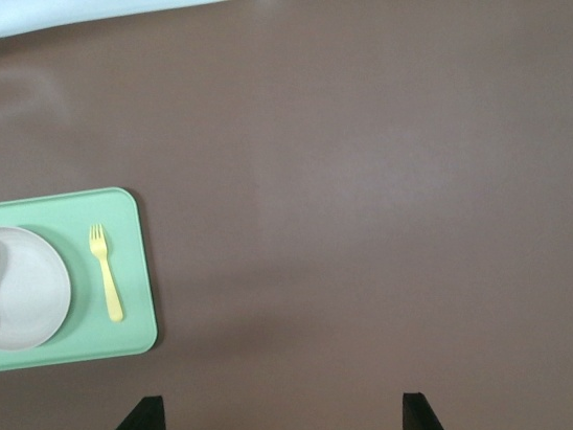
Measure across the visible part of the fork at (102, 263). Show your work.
True span ≈ 15.6 cm
Opposite edges: (93, 225), (116, 321)
Span in the image = sqrt((116 - 93)^2 + (321 - 225)^2) = 99 px
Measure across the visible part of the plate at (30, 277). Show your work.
True span ≈ 19.1 cm
Opposite edges: (22, 228), (22, 349)
Span in the image = 349 - 228 = 121 px
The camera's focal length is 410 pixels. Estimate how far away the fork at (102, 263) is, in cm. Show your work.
Distance from the camera = focal length * true span / span in the image = 410 * 15.6 / 99 = 64.6 cm
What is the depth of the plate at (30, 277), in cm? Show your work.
Distance from the camera = focal length * true span / span in the image = 410 * 19.1 / 121 = 64.7 cm
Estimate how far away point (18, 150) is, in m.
0.63
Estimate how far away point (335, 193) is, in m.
0.63
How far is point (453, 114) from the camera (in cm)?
61.4
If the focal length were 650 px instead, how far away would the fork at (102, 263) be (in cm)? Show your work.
Distance from the camera = focal length * true span / span in the image = 650 * 15.6 / 99 = 102.4 cm
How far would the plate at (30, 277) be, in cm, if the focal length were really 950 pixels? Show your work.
Distance from the camera = focal length * true span / span in the image = 950 * 19.1 / 121 = 150.0 cm
